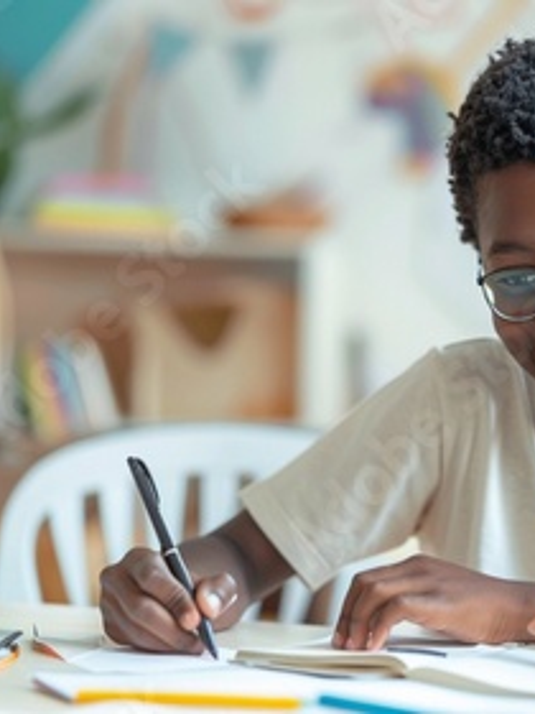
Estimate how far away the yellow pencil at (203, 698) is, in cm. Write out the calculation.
Edge pixels: (76, 694), (304, 703)
True size across the view ≈ 11.9 cm
Size in the image = sqrt((304 - 76)^2 + (703 - 694)^2) = 228 px
Focal length ≈ 2640 px
Distance from the camera = focal length * true size / size in the image = 2640 * 11.9 / 228 = 137.8 cm
